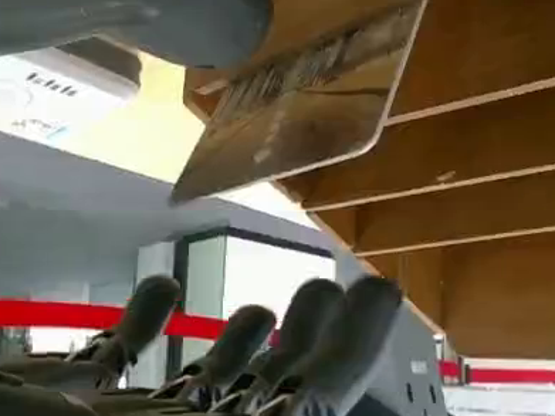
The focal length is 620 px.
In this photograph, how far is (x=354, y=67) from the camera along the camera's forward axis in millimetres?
116

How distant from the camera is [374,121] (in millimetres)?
101

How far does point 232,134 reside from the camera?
0.132 metres

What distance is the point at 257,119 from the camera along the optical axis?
0.421 feet

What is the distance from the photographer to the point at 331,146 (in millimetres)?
104

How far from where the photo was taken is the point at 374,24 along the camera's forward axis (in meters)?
0.121

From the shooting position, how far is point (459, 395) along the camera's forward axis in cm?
498.2

